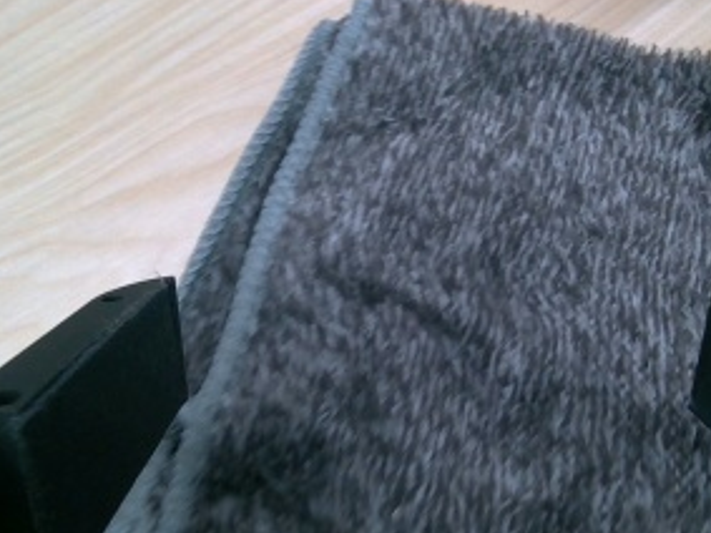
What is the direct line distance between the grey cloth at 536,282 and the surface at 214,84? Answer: 11.9cm
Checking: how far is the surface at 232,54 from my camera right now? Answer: 18.5cm
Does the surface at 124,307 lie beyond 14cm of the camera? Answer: Nope
